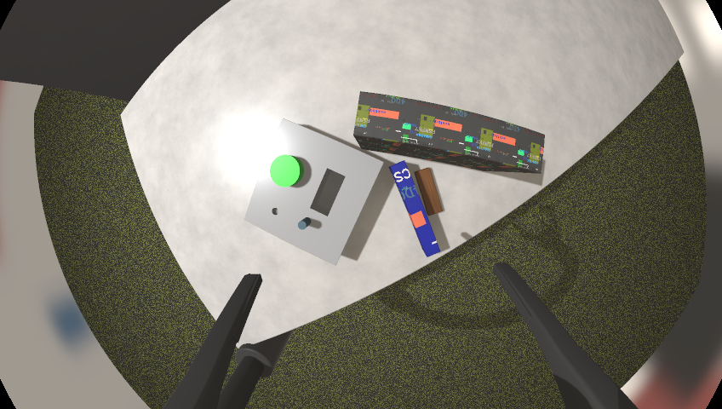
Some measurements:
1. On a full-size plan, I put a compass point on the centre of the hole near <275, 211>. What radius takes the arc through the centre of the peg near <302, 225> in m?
0.050 m
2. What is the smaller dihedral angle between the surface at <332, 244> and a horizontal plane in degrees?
0°
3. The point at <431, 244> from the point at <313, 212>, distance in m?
0.171 m
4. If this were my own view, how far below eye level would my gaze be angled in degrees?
81°
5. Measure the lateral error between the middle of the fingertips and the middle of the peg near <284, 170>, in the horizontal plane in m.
0.129 m
